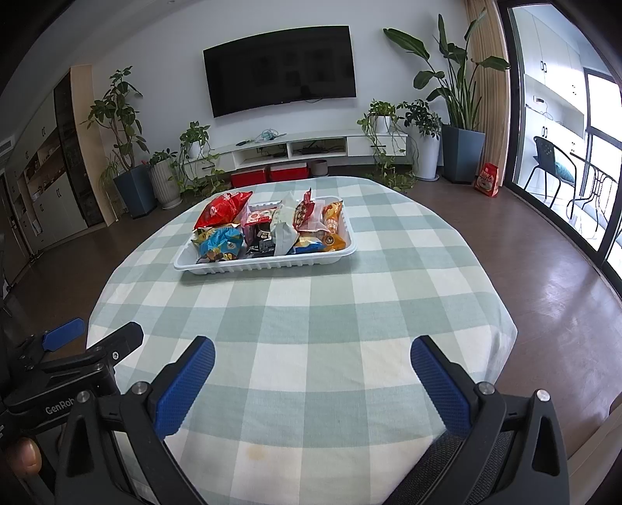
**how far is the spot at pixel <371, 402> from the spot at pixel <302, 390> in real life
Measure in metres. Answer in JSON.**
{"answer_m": 0.062}

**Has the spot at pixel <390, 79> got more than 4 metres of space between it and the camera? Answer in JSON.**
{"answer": false}

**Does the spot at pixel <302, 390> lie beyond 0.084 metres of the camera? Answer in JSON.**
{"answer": true}

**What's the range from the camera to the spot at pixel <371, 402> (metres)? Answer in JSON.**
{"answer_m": 0.177}

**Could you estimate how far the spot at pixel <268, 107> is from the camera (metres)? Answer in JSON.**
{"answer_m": 1.813}

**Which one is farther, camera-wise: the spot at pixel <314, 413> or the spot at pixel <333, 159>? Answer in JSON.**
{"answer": "spot at pixel <333, 159>"}

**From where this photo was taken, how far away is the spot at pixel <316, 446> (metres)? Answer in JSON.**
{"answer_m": 0.150}

